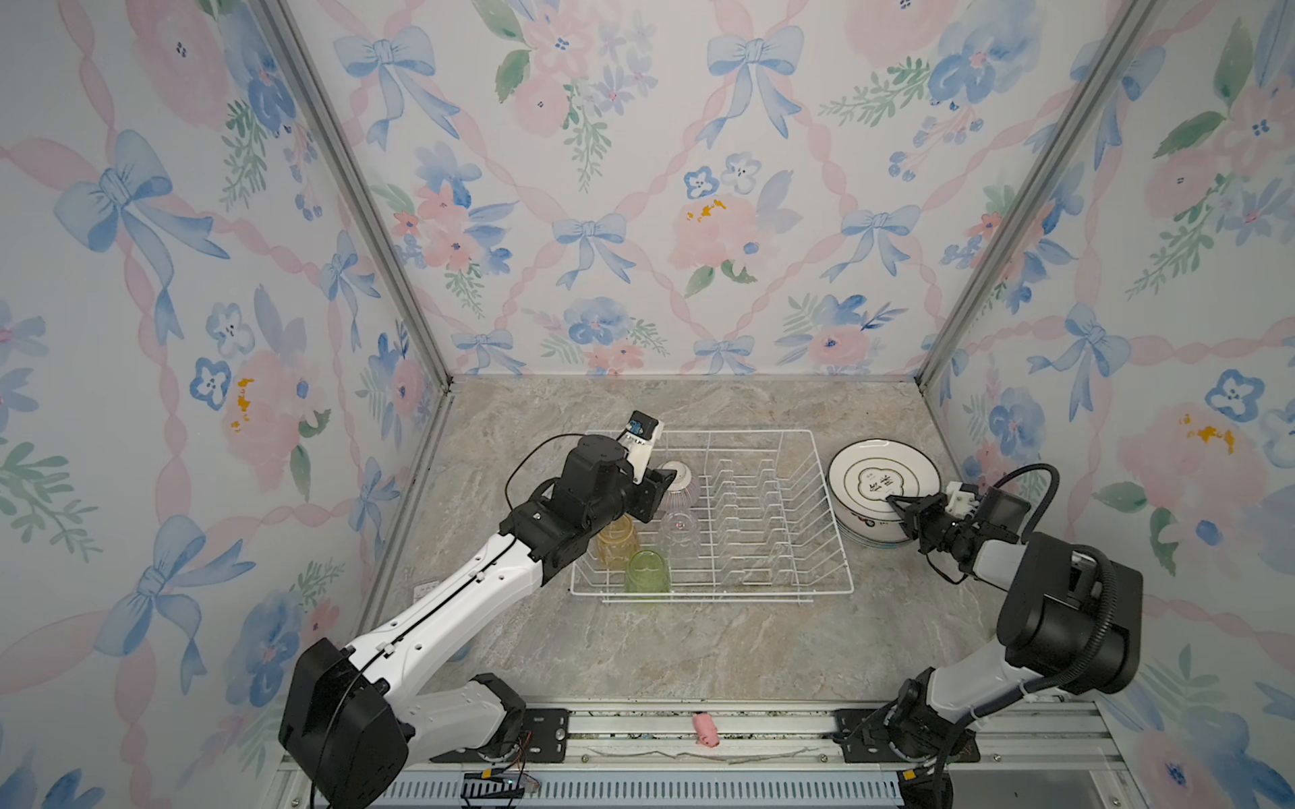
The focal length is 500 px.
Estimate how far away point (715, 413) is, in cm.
116.6
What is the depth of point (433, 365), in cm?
119.3
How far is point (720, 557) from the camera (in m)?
0.919
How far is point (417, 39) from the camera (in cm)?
74.3
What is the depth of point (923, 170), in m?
0.888
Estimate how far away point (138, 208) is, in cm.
50.8
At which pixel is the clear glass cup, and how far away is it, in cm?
(679, 530), 85.4 cm
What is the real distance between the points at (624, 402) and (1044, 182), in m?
0.883
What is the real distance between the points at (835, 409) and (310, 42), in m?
1.152
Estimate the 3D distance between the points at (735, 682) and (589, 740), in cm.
24.2
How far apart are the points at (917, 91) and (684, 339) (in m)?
0.608
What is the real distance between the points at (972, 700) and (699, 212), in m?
0.860
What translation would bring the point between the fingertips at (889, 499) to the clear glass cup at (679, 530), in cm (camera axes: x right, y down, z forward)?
-40.1, 4.1, -9.5
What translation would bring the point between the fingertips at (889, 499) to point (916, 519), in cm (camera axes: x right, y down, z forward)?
-0.3, 2.0, -10.1
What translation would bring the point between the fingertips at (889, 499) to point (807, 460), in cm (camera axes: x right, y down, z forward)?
-14.9, -7.1, 2.5
